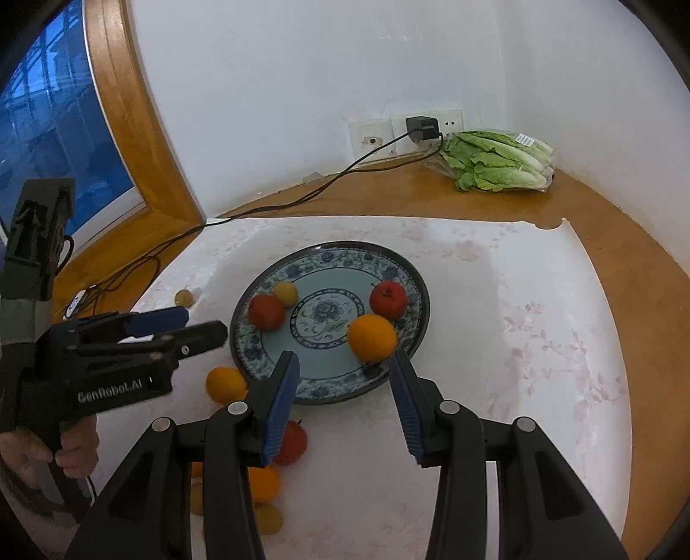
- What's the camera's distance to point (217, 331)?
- Roughly 6.2 inches.
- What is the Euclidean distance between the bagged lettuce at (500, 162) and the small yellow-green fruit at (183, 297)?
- It comes to 19.2 inches.
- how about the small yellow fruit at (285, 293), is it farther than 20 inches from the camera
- nope
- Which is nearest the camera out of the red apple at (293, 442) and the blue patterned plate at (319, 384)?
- The closer one is the red apple.
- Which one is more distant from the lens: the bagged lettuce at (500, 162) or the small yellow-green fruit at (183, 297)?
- That would be the bagged lettuce.
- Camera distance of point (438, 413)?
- 2.8 inches.
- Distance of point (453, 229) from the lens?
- Maybe 11.5 inches.
